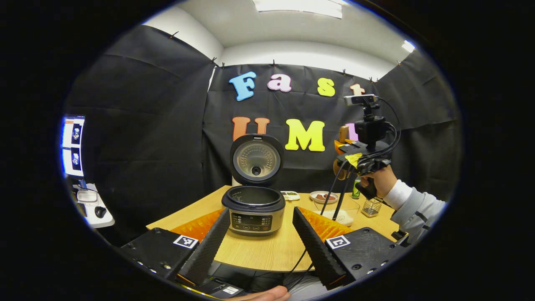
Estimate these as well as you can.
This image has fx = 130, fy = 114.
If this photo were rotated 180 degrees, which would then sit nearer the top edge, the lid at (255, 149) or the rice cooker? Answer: the rice cooker
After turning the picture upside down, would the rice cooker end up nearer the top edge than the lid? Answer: yes
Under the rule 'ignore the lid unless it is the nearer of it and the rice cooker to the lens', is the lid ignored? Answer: yes
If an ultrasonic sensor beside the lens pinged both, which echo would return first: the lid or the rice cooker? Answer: the rice cooker
